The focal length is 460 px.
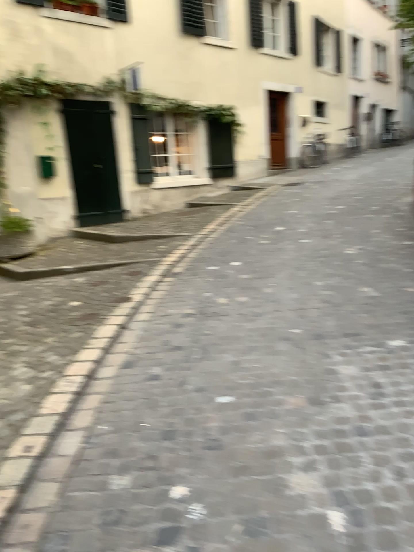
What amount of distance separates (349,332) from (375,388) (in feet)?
2.53

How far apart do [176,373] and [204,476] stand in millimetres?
1020

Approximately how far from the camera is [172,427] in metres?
2.35

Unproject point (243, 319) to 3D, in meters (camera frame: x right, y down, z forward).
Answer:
(0.29, 0.36, 3.71)

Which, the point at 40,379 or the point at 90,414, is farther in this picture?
the point at 40,379

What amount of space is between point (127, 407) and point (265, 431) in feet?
2.67

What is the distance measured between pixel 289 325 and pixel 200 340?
2.21 feet

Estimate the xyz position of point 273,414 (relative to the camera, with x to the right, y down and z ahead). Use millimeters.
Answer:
(337, 713, 2363)

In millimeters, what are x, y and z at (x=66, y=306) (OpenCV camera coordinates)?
(-1357, 306, 4453)

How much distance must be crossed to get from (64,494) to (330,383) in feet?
4.83

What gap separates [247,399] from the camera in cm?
253

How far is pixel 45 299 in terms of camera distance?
15.5 feet

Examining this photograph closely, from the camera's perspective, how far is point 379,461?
1.93 metres

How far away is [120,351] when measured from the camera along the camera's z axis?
132 inches

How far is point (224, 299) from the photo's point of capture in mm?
4211

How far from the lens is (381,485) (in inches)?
71.1

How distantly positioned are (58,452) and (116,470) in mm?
354

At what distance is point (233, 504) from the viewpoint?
1.79m

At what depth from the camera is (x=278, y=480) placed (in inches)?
74.5
